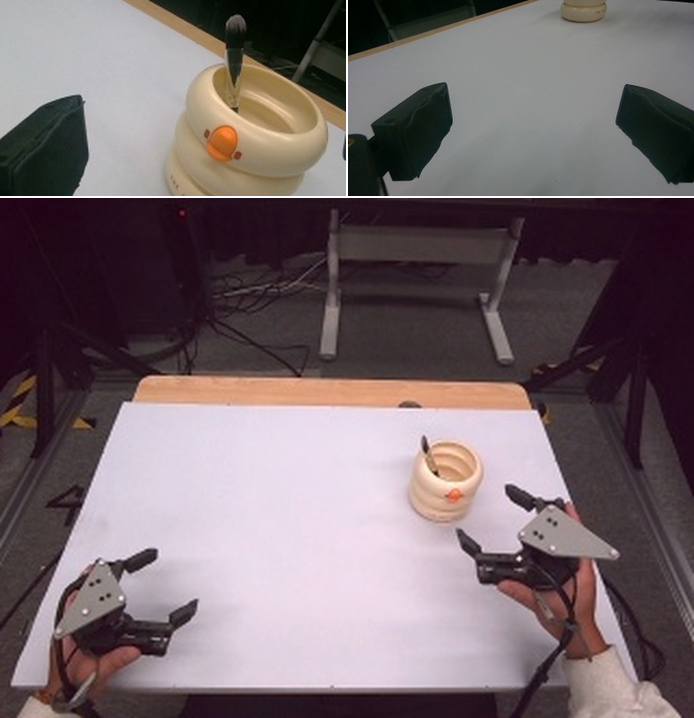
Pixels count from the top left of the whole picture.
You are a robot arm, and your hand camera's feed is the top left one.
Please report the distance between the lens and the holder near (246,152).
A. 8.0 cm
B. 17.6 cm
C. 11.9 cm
B.
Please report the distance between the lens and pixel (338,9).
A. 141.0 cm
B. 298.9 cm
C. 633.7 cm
A.
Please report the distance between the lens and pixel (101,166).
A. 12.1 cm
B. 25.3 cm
B.
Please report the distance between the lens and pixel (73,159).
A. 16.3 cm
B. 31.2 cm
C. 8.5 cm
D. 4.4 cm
C.
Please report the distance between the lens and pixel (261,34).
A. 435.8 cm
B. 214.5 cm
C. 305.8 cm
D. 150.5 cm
B.
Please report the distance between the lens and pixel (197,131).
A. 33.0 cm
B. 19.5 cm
B.
